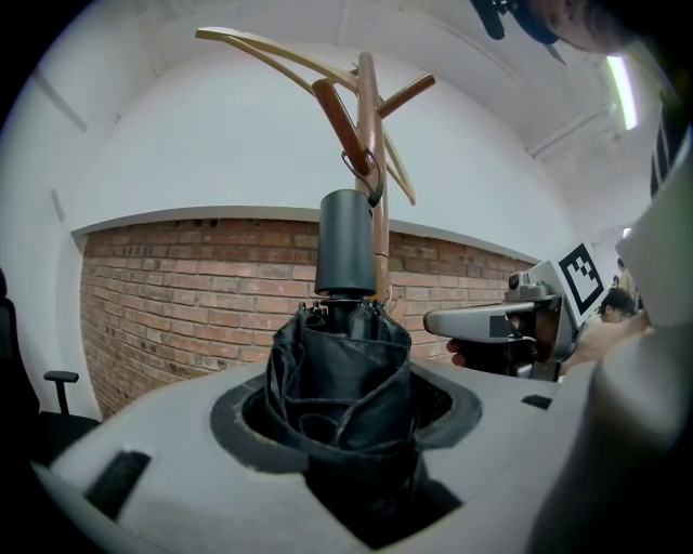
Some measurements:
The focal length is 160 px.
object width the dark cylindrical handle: 33 mm
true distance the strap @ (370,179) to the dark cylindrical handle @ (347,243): 88 mm
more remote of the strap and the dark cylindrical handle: the strap
